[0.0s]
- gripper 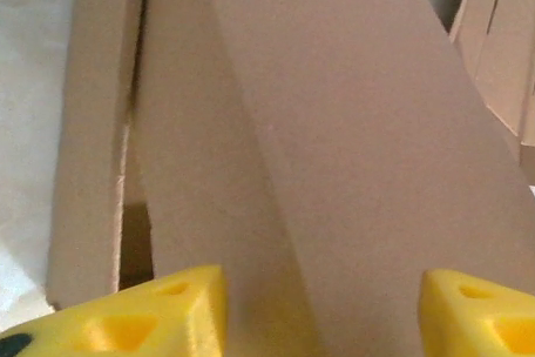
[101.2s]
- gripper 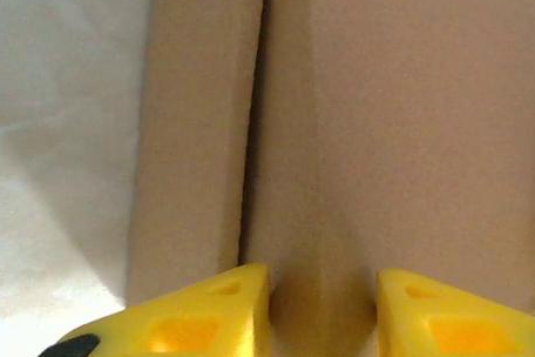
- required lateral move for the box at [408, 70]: right
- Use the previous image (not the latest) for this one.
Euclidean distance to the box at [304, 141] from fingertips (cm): 3.5
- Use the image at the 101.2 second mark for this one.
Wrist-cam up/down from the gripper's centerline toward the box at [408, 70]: up
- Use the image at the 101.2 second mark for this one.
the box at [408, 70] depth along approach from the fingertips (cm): 4.9
